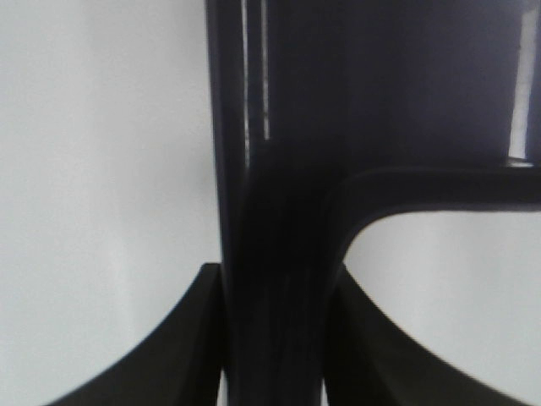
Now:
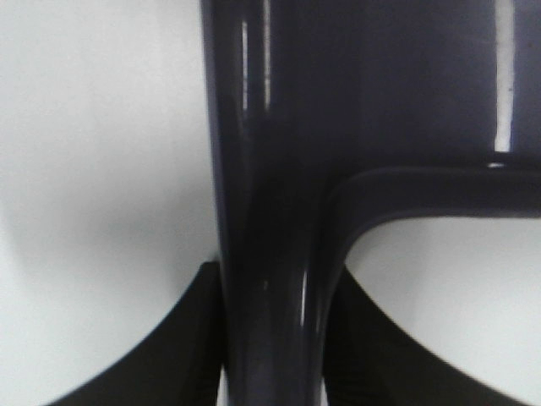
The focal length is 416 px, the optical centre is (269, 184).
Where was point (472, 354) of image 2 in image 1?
[438, 306]
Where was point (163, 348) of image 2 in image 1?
on the gripper
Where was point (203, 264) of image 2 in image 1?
on the gripper
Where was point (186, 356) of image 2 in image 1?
on the gripper
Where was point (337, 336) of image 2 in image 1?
on the gripper
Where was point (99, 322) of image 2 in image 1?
hidden
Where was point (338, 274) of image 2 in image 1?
on the gripper
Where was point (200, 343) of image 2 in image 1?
on the gripper
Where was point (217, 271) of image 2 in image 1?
on the gripper
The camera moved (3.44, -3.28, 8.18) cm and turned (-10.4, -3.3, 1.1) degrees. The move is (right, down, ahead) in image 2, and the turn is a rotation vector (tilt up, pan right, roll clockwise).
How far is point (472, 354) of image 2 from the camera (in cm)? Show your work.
In image 1: (438, 306)
Lens distortion: small
Without the rotation = (438, 306) rotated by (10.4, 3.3, -1.1) degrees = (462, 226)
Shift in y = 226 - 354 = -128 px
Pixels from centre = 226 - 184 = 42 px
Depth = (focal length * move down - pixels from centre * move ahead) / shift = (416 * (-3.28) - 42 * 8.18) / (-128) = (-1364.48 - 343.56) / (-128) = -1708.04 / (-128) = 13.3 cm
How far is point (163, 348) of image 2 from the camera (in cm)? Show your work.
In image 1: it moves with the camera, so can't triangulate
Depth by eye: about 7.7 cm
